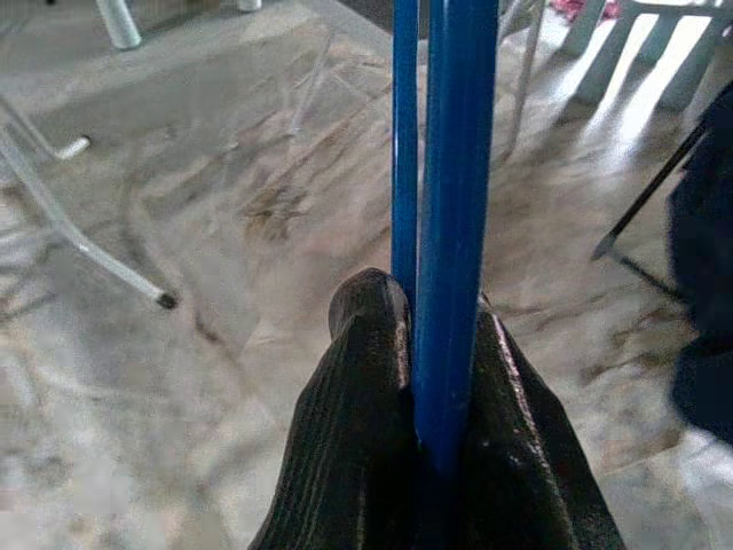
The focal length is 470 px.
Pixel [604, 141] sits 125.4cm from the camera.
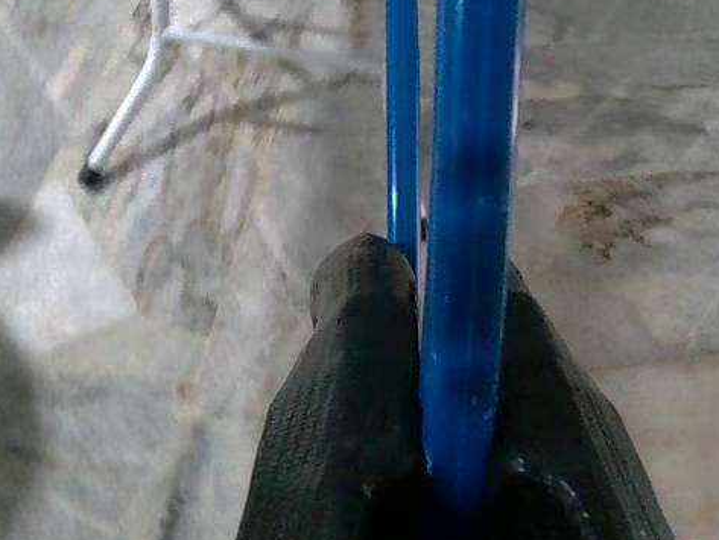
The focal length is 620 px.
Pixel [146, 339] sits 79.9cm from the camera.
